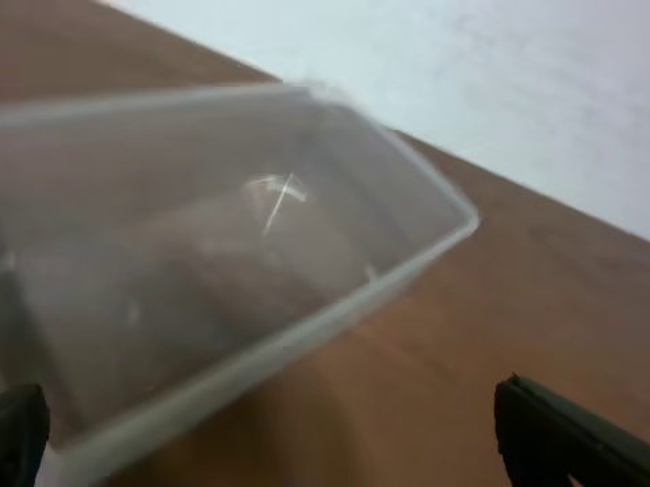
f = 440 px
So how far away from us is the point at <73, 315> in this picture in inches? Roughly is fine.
10

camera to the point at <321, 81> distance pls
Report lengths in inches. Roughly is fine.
22

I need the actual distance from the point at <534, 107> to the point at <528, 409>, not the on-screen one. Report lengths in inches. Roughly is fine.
21

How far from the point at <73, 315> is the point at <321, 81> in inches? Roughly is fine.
17

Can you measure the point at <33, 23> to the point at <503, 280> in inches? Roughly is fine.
23

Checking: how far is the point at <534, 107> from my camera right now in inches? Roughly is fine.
21

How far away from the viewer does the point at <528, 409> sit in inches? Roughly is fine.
3

